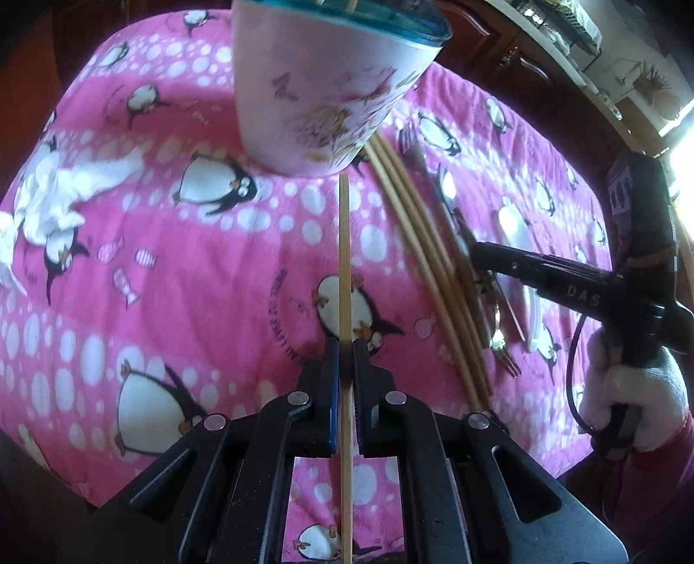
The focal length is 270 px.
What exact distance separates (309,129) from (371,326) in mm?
111

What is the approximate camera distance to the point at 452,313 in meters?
0.16

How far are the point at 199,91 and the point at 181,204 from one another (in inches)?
5.06

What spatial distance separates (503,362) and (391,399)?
0.14 metres

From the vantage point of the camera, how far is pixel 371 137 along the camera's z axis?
7.73 inches

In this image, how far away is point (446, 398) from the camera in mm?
141

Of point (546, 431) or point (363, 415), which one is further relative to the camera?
point (546, 431)

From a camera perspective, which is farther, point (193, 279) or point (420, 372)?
point (420, 372)

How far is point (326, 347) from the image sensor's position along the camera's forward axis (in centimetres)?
11.2

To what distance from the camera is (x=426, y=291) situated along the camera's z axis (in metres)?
0.16

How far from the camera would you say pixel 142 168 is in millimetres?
126

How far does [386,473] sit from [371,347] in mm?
72

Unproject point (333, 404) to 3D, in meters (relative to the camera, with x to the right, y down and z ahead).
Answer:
(-0.003, 0.038, 0.079)

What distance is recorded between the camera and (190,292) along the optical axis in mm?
117

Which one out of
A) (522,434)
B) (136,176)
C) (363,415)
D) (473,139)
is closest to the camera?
(363,415)

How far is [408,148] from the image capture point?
0.21m

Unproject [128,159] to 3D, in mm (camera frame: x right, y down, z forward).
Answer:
(-145, -85, 122)

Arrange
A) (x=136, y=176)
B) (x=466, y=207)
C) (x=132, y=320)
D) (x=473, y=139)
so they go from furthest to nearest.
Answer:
1. (x=473, y=139)
2. (x=466, y=207)
3. (x=136, y=176)
4. (x=132, y=320)

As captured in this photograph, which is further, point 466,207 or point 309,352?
point 466,207

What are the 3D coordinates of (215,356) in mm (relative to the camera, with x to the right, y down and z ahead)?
(-59, 34, 111)

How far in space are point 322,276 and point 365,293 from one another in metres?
0.03

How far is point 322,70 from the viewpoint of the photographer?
0.09 meters

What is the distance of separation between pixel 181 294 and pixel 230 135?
12.1 cm
